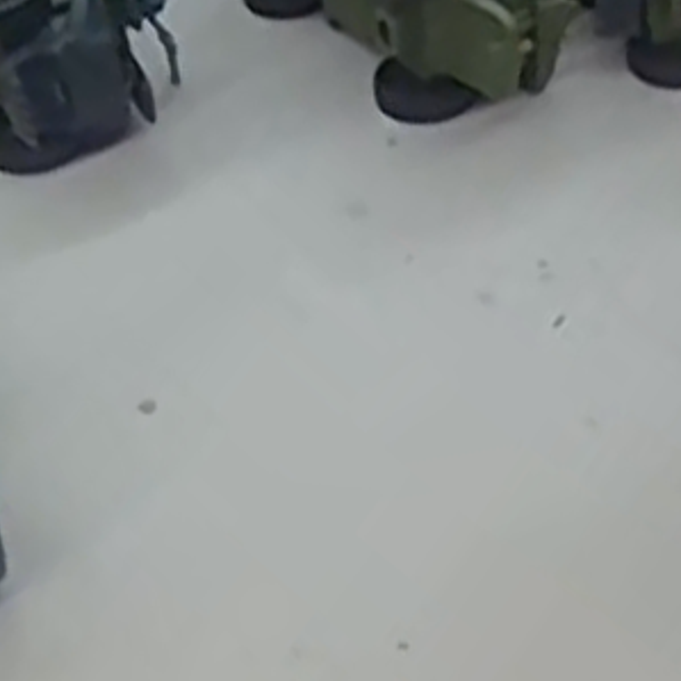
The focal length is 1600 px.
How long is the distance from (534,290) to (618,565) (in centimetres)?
13.9

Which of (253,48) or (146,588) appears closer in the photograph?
(146,588)

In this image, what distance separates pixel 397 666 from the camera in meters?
0.48

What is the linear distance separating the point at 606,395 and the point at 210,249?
17.8 centimetres

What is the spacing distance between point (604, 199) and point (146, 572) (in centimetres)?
24.1

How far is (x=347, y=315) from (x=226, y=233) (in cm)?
7.3

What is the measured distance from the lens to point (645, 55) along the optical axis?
0.69m

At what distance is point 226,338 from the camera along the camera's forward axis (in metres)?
0.60

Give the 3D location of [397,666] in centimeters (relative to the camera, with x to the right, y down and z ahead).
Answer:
(1.7, 9.9, 48.1)

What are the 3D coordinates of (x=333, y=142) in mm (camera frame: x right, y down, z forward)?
(-3, -85, 692)

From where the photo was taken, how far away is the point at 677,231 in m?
0.61

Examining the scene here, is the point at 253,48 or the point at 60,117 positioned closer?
the point at 60,117

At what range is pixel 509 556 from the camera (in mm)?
510

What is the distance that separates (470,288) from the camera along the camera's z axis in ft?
2.02

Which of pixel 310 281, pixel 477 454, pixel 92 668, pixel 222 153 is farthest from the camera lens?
pixel 222 153

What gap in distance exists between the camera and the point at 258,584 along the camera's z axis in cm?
51.0

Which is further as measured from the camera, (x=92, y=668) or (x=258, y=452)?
(x=258, y=452)

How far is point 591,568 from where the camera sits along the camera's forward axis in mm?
504

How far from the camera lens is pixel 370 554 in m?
0.52

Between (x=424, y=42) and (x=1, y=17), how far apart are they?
6.78 inches

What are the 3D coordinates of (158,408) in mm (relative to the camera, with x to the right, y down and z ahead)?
(-66, 25, 578)

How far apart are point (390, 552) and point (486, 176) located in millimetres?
196

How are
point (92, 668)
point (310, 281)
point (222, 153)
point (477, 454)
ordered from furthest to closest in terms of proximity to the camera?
point (222, 153) → point (310, 281) → point (477, 454) → point (92, 668)
